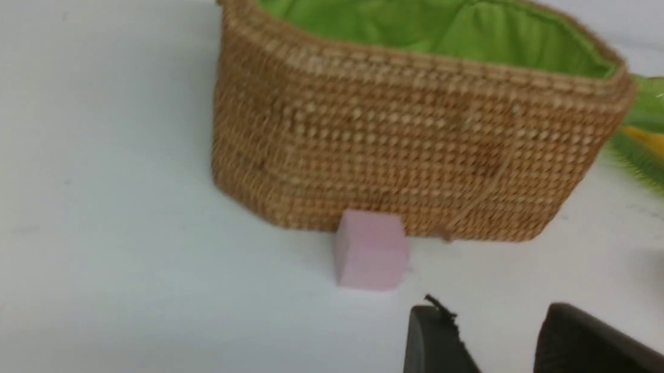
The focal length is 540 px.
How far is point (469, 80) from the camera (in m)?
0.298
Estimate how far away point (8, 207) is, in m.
0.321
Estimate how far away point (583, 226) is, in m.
0.427
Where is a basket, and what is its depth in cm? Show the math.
Location: (406, 146)
Edges: (213, 104), (623, 117)
Apparent span = √((623 − 213)² + (117 − 104)²) = 410 px
True span ≈ 25.3 cm
Distance from the camera = focal length × true span / apparent span = 540 × 25.3 / 410 = 33.3 cm
